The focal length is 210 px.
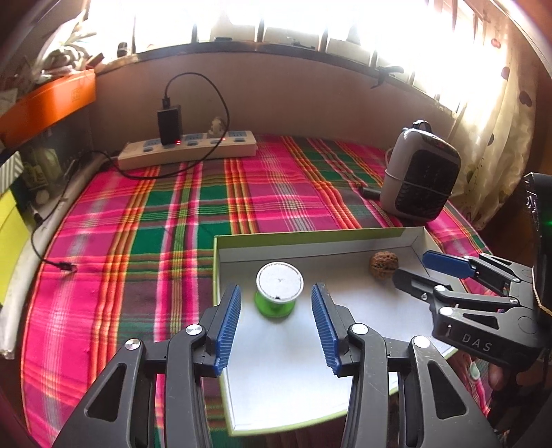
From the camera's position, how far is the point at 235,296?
10.7 cm

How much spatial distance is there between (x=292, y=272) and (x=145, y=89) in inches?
18.04

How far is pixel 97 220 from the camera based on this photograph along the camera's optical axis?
0.21 m

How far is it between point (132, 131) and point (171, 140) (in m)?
0.15

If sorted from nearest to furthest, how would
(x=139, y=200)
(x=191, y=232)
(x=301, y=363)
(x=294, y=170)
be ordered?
(x=301, y=363)
(x=191, y=232)
(x=139, y=200)
(x=294, y=170)

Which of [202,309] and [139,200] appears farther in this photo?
[139,200]

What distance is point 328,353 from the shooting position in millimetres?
76

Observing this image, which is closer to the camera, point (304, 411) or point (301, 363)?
point (304, 411)

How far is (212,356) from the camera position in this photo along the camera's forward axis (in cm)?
6.8

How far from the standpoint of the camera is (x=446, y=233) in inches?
10.91

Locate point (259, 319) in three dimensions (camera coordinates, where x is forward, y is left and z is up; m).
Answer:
(0.158, 0.012, -0.067)

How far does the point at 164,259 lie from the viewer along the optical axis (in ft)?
0.61

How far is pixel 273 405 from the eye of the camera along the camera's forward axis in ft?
0.36

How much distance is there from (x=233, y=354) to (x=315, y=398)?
0.225 ft

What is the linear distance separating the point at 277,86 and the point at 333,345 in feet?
1.54

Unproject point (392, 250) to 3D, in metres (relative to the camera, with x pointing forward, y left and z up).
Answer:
(0.229, -0.141, -0.020)

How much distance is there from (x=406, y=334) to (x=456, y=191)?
0.71m

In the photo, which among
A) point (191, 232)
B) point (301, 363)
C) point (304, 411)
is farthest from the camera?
point (191, 232)

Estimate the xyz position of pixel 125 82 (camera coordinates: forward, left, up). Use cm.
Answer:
(27.3, 31.4, 31.8)

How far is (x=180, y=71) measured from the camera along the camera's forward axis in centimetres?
30.5

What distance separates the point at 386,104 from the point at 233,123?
39.4 centimetres

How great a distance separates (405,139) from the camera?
8.46 inches

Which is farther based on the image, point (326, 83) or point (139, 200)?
point (326, 83)
